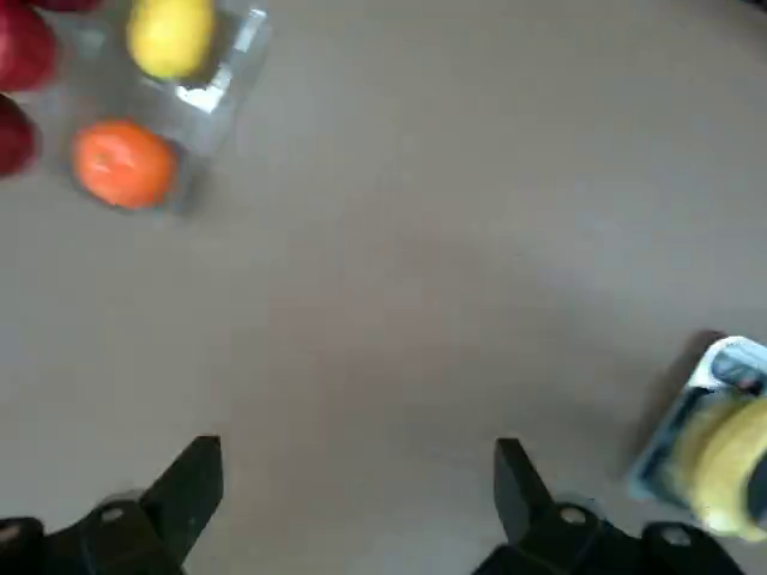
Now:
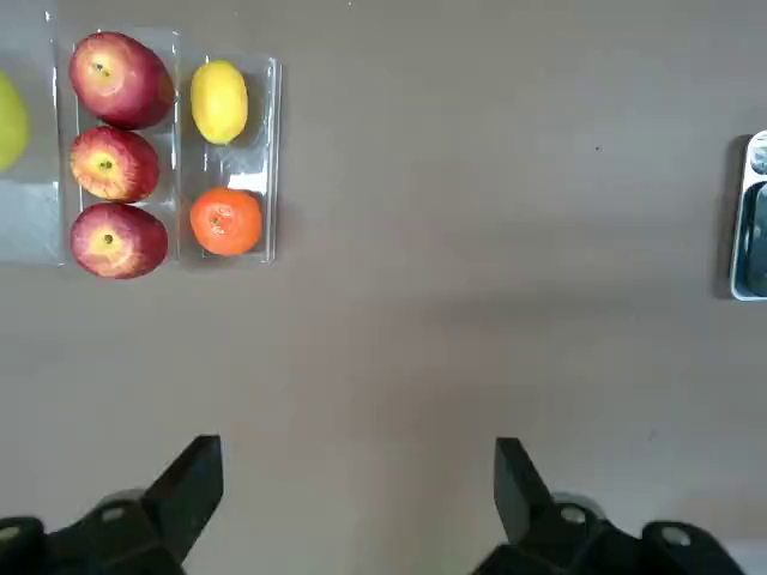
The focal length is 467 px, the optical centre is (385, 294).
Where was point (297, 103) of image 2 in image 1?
[273, 72]
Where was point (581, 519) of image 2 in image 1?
on the gripper
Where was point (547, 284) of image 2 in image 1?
[453, 385]
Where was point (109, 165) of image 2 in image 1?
out of view
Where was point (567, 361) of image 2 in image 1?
[438, 471]
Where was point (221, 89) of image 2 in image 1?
[173, 13]
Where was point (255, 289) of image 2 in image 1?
[140, 249]
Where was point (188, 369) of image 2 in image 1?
[26, 300]
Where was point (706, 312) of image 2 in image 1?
[599, 484]
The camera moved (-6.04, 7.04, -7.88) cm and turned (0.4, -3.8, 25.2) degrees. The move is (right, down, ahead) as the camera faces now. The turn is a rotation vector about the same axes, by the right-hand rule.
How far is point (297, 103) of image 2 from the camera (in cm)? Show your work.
Same point in image 1: (273, 72)
Lens distortion: small
With the camera's turn undone = (273, 72) rotated by (-0.4, 3.8, -25.2) degrees = (224, 141)
Disparity in x = 224 − 297 = -73 px
Pixels from centre = 224 − 385 = -161 px
Depth = (focal length × move right − pixels from centre × move ahead) ÷ disparity = (467 × (-6.04) − (-161) × (-7.88)) ÷ (-73) = (-2820.68 − 1268.68) ÷ (-73) = -4089.36 ÷ (-73) = 56.0 cm
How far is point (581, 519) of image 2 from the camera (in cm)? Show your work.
Same point in image 1: it moves with the camera, so can't triangulate
Estimated depth ≈ 9.4 cm
